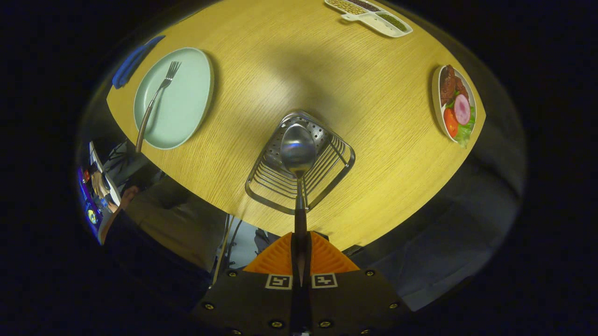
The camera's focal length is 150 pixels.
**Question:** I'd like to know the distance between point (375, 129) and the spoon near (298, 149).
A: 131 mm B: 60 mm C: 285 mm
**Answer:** A

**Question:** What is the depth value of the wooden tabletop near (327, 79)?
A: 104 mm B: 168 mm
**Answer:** B

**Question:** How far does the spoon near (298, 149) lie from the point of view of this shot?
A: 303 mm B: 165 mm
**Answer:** B

